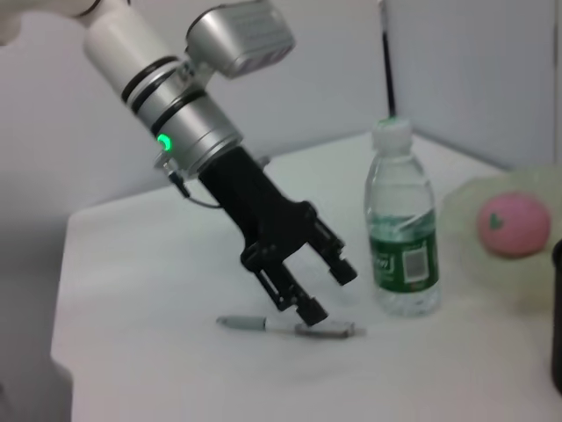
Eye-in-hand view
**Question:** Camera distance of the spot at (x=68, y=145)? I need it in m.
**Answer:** 0.86 metres

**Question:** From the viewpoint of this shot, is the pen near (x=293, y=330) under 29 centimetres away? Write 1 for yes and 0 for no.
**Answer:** 0

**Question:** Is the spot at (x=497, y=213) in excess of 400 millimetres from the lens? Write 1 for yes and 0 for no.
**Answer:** 1

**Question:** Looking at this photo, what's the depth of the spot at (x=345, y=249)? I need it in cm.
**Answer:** 62 centimetres

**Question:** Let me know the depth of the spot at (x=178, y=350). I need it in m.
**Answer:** 0.50 metres

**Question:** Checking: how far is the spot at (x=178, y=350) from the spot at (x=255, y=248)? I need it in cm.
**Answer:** 15 centimetres

